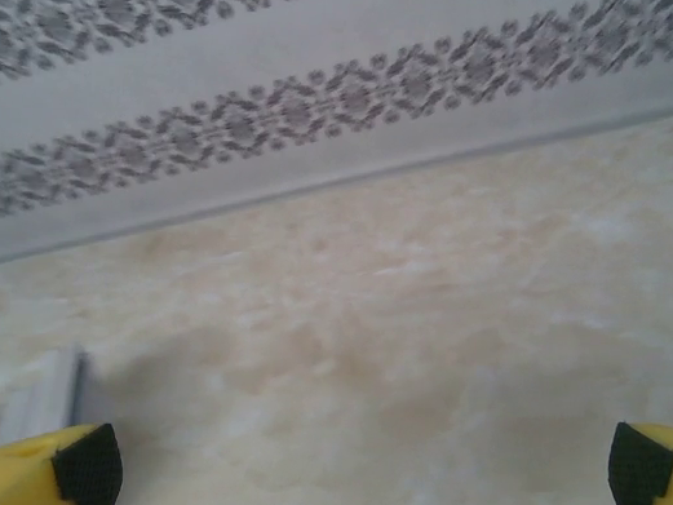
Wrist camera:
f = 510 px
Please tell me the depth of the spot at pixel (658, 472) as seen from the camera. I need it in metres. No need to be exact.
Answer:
0.08 m
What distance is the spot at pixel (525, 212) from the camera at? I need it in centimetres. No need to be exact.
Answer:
41 cm
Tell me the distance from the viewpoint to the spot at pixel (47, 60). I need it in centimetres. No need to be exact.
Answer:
48 cm
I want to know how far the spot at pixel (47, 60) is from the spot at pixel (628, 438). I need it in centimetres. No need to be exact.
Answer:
54 cm
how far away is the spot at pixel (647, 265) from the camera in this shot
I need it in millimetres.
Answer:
331 mm
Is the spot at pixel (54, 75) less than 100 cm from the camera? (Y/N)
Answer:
Y
